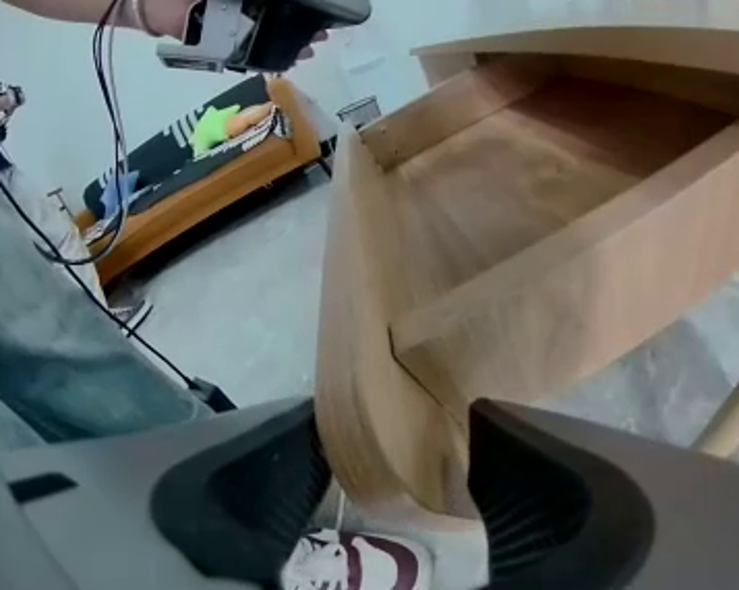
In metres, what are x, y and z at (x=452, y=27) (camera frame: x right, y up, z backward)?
(0.506, 1.718, -1.522)

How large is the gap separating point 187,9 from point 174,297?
4.237ft

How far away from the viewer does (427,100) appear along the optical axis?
0.33 meters

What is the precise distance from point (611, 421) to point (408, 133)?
463 mm

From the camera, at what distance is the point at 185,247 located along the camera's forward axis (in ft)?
5.57

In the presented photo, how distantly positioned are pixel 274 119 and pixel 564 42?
1358 millimetres

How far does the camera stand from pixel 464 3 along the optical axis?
1423mm

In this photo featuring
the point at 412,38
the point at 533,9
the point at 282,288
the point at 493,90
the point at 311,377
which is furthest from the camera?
the point at 412,38

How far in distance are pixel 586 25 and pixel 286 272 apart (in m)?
0.99

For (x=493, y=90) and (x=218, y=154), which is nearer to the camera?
(x=493, y=90)

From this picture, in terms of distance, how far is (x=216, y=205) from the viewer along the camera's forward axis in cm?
139.8

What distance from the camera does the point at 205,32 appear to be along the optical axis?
174mm

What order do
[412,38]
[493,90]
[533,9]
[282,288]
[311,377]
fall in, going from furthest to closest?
[412,38] → [533,9] → [282,288] → [311,377] → [493,90]

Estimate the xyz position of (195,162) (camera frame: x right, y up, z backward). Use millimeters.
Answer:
(-853, 608, -1332)

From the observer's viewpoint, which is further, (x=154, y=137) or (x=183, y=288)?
(x=154, y=137)

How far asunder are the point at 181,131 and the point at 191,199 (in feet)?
2.48

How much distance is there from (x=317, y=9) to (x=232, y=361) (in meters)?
0.79

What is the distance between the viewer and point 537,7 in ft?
3.71

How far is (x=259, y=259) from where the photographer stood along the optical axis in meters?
1.16

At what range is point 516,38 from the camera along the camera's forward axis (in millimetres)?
156

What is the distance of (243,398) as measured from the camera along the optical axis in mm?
691

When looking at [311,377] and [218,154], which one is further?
[218,154]

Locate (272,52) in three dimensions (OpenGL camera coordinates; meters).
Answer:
(-0.096, 0.218, -0.232)
